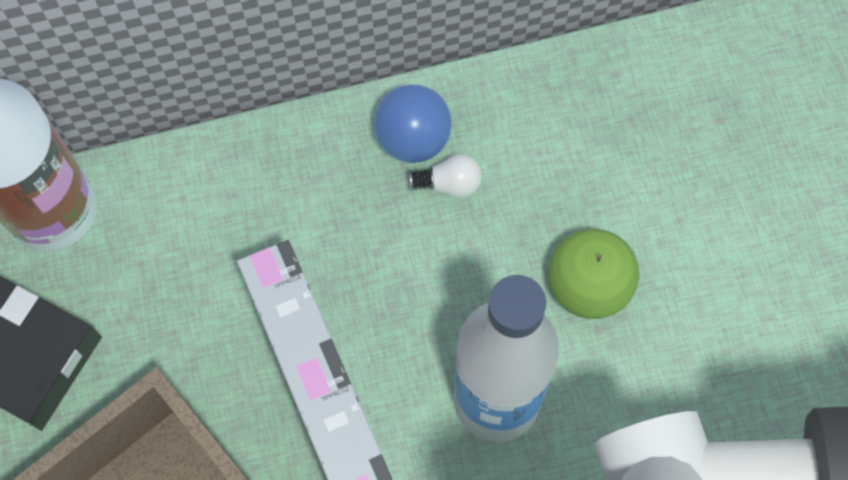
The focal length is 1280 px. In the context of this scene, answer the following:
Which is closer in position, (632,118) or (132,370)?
(132,370)

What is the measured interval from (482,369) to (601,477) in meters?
0.18

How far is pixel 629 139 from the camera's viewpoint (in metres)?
0.95

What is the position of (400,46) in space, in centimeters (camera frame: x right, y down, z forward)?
(-2.5, -20.6, 136.1)

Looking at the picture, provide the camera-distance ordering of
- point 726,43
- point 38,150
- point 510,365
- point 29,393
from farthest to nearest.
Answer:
point 726,43 > point 29,393 > point 38,150 > point 510,365

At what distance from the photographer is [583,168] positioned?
944mm

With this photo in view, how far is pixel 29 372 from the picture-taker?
86.4cm

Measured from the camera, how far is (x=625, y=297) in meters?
0.87

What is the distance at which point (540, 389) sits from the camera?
758 millimetres

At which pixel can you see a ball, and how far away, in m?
[412,123], 0.898 m

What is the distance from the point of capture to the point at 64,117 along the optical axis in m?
1.31

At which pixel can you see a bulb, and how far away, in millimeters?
[449,176], 912 millimeters

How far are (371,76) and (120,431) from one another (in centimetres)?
66.2

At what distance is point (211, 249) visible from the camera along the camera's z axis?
3.035 ft

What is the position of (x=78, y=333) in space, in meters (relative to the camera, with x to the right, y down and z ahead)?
(-0.235, 0.064, 0.873)

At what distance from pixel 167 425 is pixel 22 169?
202 mm

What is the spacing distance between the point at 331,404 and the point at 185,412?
3.74 inches

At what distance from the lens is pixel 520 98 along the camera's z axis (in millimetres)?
964

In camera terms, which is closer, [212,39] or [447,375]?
[447,375]
